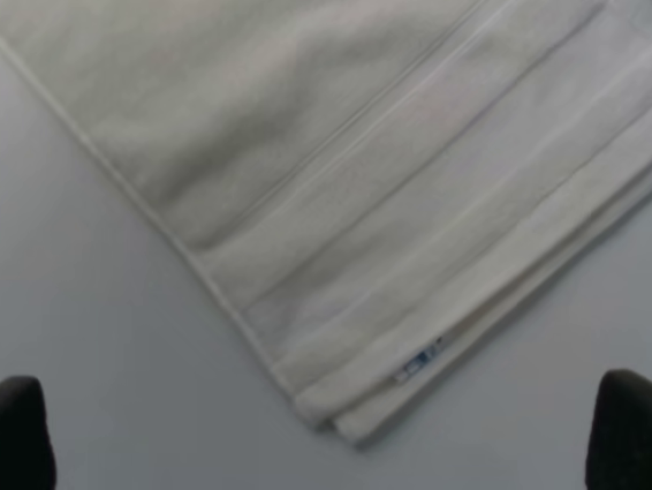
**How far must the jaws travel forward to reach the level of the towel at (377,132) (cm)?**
~22.5 centimetres

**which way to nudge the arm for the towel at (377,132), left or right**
right

